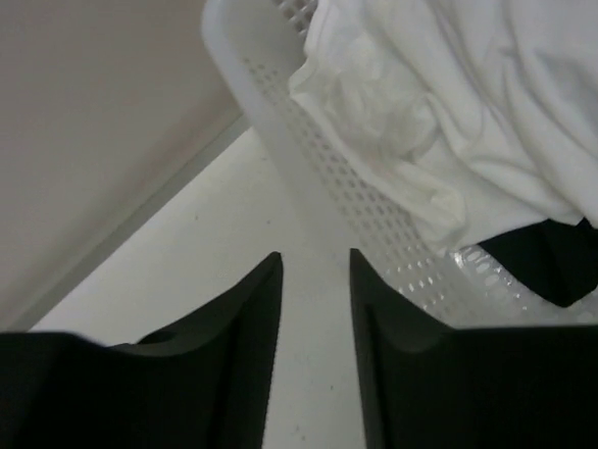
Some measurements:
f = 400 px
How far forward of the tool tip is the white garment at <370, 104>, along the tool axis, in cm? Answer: 12.9
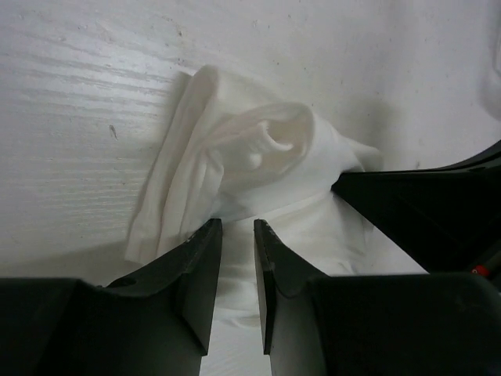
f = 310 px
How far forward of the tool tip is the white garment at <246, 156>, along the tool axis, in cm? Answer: 2.3
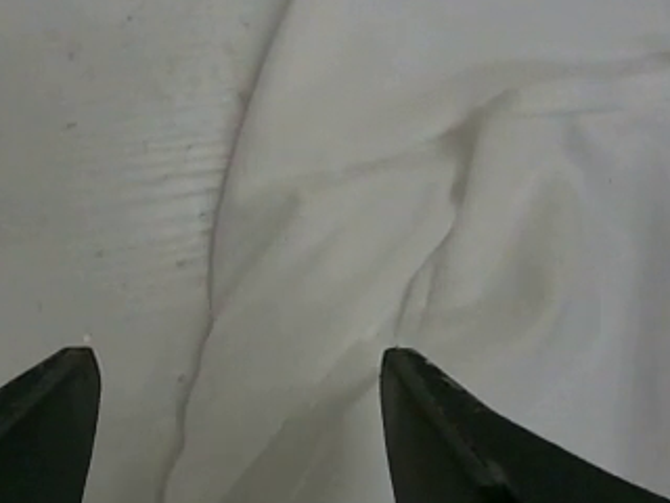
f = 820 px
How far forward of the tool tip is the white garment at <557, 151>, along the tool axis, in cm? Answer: 7.6
